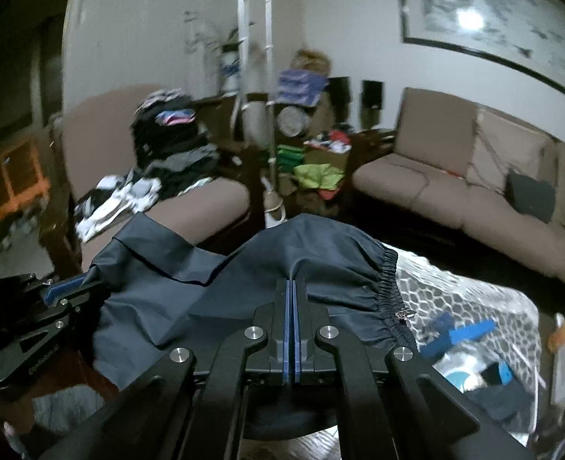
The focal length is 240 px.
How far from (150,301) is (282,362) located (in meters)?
0.142

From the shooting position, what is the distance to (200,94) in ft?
3.973

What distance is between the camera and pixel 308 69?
5.170ft

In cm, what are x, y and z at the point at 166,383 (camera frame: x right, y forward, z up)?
(-3.5, 5.5, -4.7)

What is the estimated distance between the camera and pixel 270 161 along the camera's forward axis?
133.7 cm

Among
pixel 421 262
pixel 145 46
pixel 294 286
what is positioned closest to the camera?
pixel 294 286

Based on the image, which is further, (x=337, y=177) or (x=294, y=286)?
(x=337, y=177)

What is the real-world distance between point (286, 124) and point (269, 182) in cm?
63.8

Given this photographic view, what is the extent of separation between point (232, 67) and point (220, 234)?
2.908 feet

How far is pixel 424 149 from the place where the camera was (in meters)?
1.292

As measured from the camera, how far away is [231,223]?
3.048 ft

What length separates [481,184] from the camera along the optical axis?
3.338 ft

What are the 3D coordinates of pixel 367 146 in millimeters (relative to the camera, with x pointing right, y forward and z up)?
(457, 1173, 451)

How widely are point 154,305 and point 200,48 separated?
149.4 cm

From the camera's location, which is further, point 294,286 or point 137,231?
point 137,231

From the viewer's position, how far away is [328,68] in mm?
1648

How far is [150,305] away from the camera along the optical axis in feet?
0.531

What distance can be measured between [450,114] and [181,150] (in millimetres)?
1559

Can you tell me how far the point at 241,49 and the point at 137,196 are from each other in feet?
2.496

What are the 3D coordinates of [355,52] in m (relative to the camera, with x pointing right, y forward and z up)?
(0.586, 1.472, 1.438)

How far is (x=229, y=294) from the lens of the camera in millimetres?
149

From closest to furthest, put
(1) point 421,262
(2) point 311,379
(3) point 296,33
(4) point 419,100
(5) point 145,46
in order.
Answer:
(2) point 311,379 < (1) point 421,262 < (5) point 145,46 < (4) point 419,100 < (3) point 296,33

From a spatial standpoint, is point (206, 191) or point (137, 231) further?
point (206, 191)
